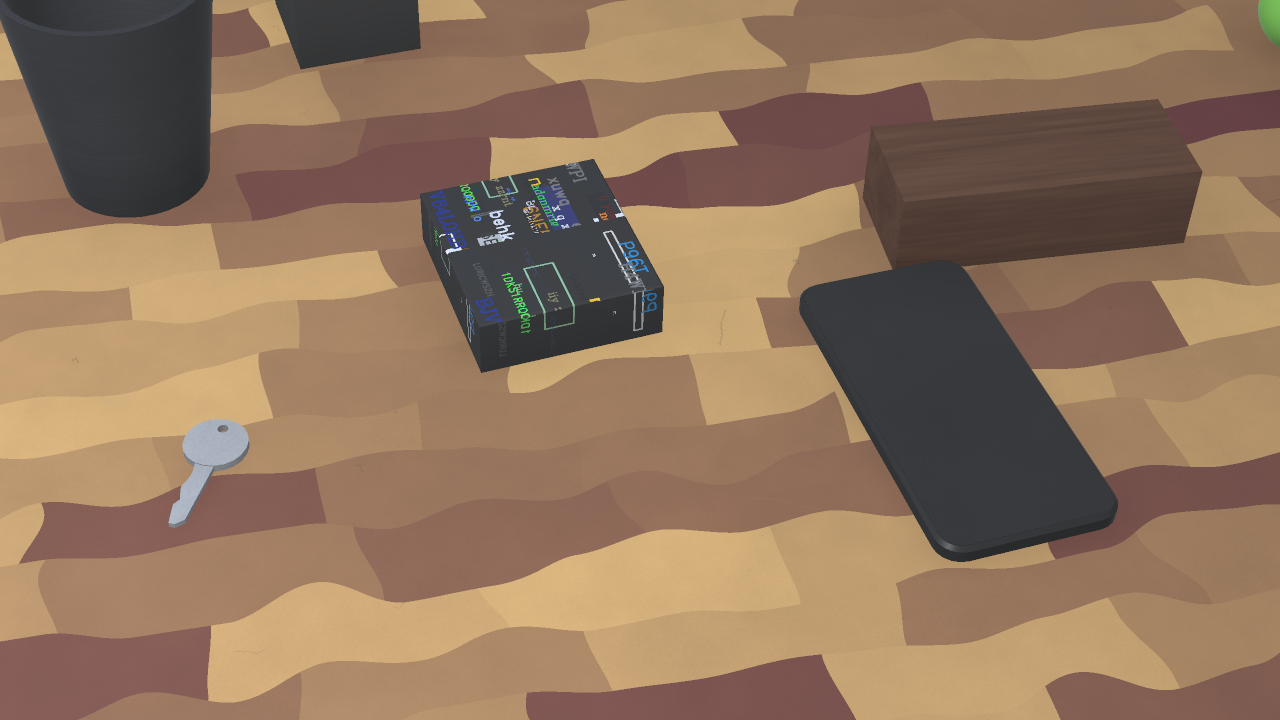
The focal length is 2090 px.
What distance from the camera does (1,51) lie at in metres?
0.948

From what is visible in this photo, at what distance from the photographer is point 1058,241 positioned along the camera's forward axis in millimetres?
853

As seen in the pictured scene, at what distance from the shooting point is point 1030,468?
759 mm

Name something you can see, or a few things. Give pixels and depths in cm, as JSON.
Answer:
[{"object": "key", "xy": [207, 460], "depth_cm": 76.0}, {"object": "box", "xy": [540, 265], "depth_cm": 80.9}]

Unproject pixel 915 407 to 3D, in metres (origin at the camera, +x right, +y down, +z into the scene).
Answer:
(0.103, 0.018, 0.781)

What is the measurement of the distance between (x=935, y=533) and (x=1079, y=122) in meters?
0.219

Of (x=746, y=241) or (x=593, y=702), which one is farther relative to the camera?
(x=746, y=241)

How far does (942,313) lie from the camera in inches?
32.27

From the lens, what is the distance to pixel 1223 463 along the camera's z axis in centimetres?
77.5

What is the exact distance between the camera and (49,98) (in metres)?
0.820

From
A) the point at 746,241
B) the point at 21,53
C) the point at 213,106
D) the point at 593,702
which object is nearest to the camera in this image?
the point at 593,702

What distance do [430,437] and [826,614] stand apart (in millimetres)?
164

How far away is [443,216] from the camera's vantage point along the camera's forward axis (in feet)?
2.721

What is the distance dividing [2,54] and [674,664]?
0.457 metres

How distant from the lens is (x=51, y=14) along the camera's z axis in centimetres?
85.5

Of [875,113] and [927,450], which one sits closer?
[927,450]

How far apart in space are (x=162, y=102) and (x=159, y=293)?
75 mm

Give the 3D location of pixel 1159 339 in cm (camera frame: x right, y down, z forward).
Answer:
(20.5, -0.8, 82.4)
